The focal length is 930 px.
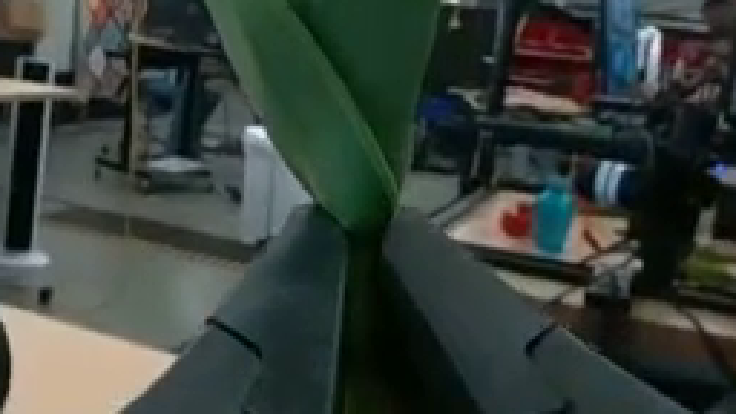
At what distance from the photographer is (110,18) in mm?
5063

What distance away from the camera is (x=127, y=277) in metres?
3.94

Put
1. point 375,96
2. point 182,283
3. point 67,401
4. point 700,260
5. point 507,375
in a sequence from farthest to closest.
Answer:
point 182,283
point 700,260
point 67,401
point 375,96
point 507,375

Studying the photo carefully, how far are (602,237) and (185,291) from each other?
2548mm

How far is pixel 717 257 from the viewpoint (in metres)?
1.52

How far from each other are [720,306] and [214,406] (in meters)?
1.44

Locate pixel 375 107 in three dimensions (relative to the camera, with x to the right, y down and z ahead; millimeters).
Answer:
(1, -11, 101)

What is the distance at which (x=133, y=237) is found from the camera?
4.58 meters

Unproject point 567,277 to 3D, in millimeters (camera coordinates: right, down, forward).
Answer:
(296, 102, 1462)

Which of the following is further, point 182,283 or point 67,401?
point 182,283

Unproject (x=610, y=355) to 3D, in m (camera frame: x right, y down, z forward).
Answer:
(0.325, 0.197, 1.334)

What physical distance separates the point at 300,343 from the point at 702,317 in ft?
4.41

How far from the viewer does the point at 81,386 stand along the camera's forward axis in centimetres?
81.0

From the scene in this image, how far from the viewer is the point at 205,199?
5.37 metres

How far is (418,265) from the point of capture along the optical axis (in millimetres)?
89

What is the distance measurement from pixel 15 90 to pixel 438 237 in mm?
3259

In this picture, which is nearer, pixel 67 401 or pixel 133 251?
pixel 67 401

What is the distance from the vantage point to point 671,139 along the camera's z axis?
1.31m

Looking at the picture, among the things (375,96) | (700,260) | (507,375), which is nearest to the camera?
(507,375)

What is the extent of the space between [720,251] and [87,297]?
2666 mm

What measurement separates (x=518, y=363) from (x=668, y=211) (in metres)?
1.34

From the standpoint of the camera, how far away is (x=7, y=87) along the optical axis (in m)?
3.19

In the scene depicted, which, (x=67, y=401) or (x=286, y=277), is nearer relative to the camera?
(x=286, y=277)
